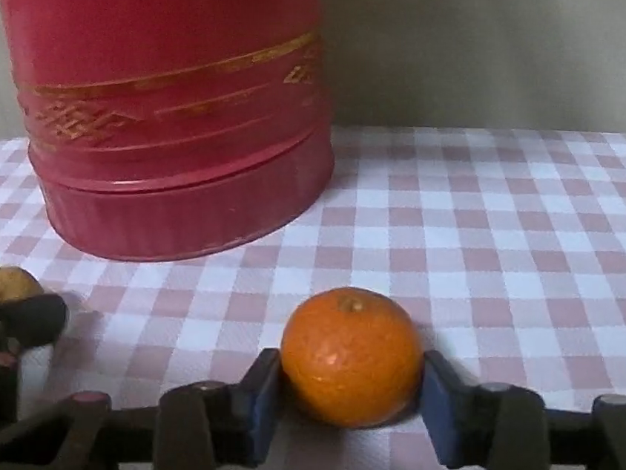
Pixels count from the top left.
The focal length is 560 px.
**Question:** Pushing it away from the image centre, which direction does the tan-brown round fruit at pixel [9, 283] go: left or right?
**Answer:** left

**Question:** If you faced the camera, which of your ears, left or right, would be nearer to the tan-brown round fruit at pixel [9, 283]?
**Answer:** right

